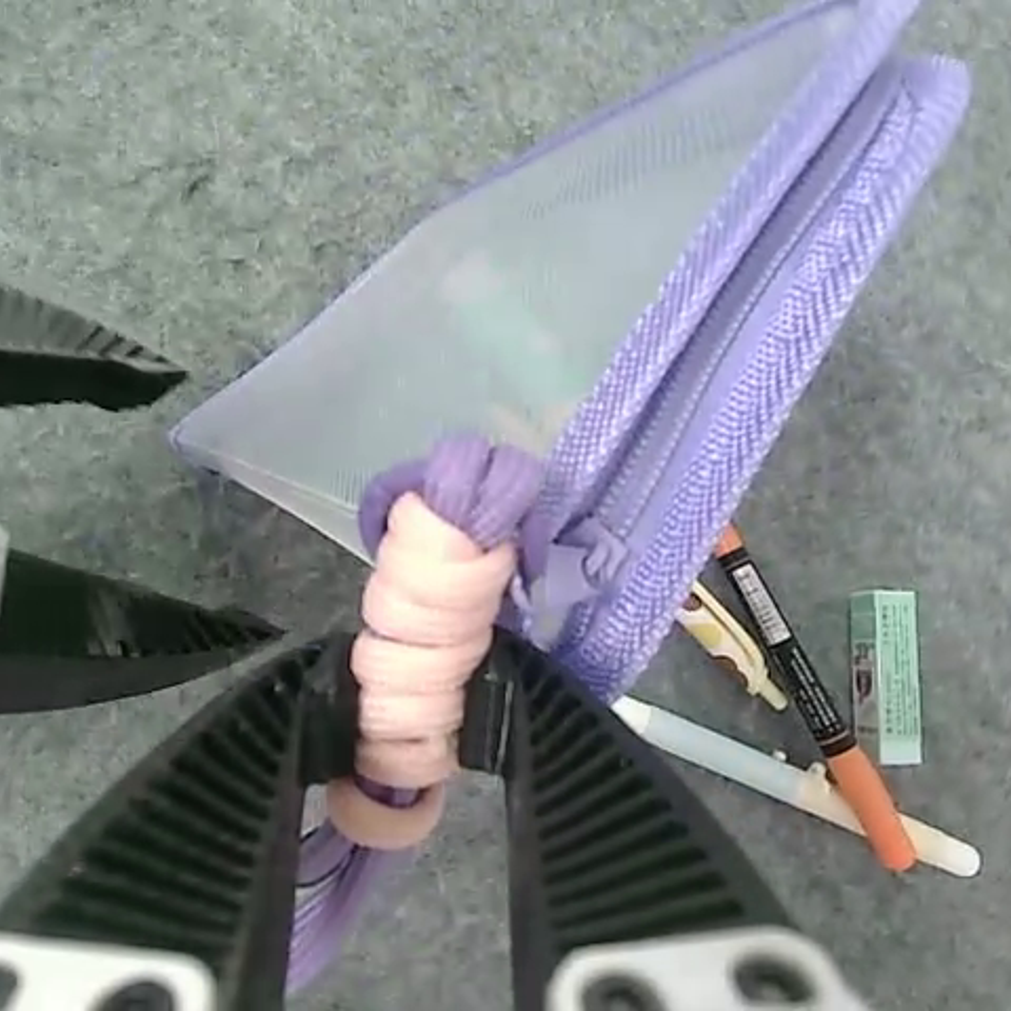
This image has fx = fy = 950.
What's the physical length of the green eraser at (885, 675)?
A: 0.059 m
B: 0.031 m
A
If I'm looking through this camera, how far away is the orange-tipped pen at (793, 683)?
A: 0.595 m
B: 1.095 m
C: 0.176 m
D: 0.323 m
D
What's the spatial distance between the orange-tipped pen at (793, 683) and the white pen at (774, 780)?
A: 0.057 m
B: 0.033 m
B
